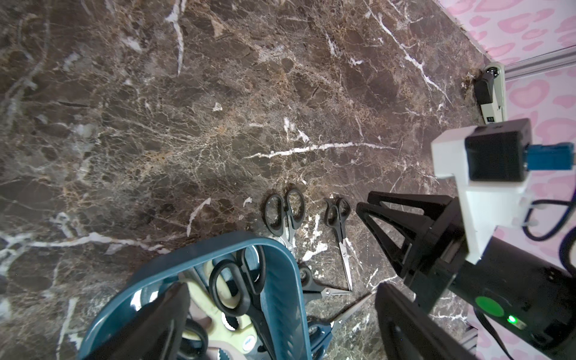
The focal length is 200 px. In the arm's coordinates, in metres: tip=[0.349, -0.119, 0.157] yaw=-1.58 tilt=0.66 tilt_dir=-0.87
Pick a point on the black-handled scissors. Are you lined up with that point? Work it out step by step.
Black-handled scissors: pixel (249, 306)
Spot straight below the gripper: (232, 241)
Gap right in the image ≈ 0.028 m
Gap up in the image ≈ -0.084 m
Image right, in the arm's axes = (cos(yaw), sin(yaw)) = (cos(-1.58), sin(-1.58)) = (-0.009, -1.000)
Image up, in the arm's axes = (-sin(yaw), cos(yaw)) = (1.000, -0.009)
Move = gap right × image right + gap up × image up = 0.028 × (-0.009, -1.000) + (-0.084) × (1.000, -0.009) = (-0.084, -0.027) m
Target = tip + move = (0.349, -0.119) + (-0.084, -0.027) = (0.265, -0.146) m
Length of the move = √((-0.084)² + (-0.027)²) = 0.088 m
Lined up (within 0.02 m)? 0.088 ≥ 0.02, so no
